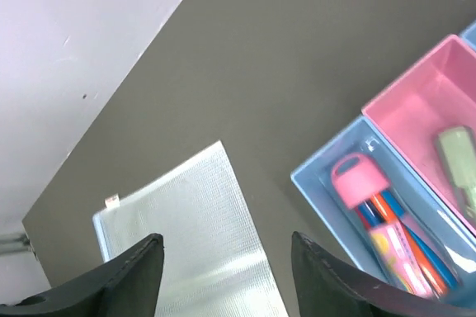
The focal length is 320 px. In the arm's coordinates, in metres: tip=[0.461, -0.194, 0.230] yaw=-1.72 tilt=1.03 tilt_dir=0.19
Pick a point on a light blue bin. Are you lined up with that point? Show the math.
Light blue bin: at (469, 36)
Going straight down, the gripper lands at: (326, 229)
Offset right in the image ~ 0.114 m
Offset up in the image ~ 0.134 m
Image right, in the arm's axes = (cos(yaw), sin(yaw)) = (cos(-1.72), sin(-1.72)) = (-0.149, -0.989)
Image up, in the arm's axes = (-sin(yaw), cos(yaw)) = (0.989, -0.149)
Move = offset right * image right + offset up * image up = 0.114 * (-0.149, -0.989) + 0.134 * (0.989, -0.149) = (0.116, -0.133) m
Target = tip + move = (0.461, -0.194) + (0.116, -0.133) = (0.577, -0.327) m
Distance to move = sqrt(0.116**2 + (-0.133)**2) = 0.176 m
Lined up (within 0.02 m)? 0.176 >= 0.02, so no
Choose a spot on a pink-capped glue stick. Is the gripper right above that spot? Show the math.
Pink-capped glue stick: at (357, 179)
Going straight down, the gripper lands at: (326, 229)
Offset right in the image ~ 0.036 m
Offset up in the image ~ 0.043 m
Image right, in the arm's axes = (cos(yaw), sin(yaw)) = (cos(-1.72), sin(-1.72)) = (-0.149, -0.989)
Image up, in the arm's axes = (-sin(yaw), cos(yaw)) = (0.989, -0.149)
Move = offset right * image right + offset up * image up = 0.036 * (-0.149, -0.989) + 0.043 * (0.989, -0.149) = (0.037, -0.042) m
Target = tip + move = (0.461, -0.194) + (0.037, -0.042) = (0.498, -0.236) m
Distance to move = sqrt(0.037**2 + (-0.042)**2) = 0.056 m
Lined up (within 0.02 m)? 0.056 >= 0.02, so no
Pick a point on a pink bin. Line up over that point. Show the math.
Pink bin: at (436, 96)
Going straight down, the gripper lands at: (326, 229)
Offset right in the image ~ 0.098 m
Offset up in the image ~ 0.116 m
Image right, in the arm's axes = (cos(yaw), sin(yaw)) = (cos(-1.72), sin(-1.72)) = (-0.149, -0.989)
Image up, in the arm's axes = (-sin(yaw), cos(yaw)) = (0.989, -0.149)
Move = offset right * image right + offset up * image up = 0.098 * (-0.149, -0.989) + 0.116 * (0.989, -0.149) = (0.100, -0.114) m
Target = tip + move = (0.461, -0.194) + (0.100, -0.114) = (0.561, -0.308) m
Distance to move = sqrt(0.100**2 + (-0.114)**2) = 0.152 m
Lined up before moving (within 0.02 m)? 0.152 >= 0.02, so no
